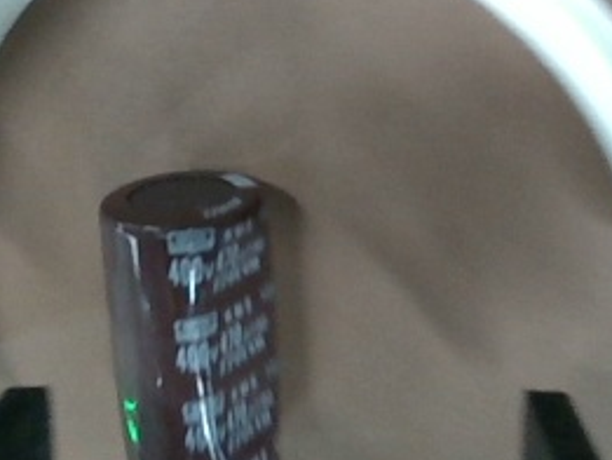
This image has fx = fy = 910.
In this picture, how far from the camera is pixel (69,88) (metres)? The depth is 0.183 metres.
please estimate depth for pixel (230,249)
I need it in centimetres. 16.1 centimetres or so.
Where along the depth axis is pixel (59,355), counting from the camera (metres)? 0.211 metres from the camera.
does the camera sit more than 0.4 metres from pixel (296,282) No.
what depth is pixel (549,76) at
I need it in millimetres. 153 millimetres or so.
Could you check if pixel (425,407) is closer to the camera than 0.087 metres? No.
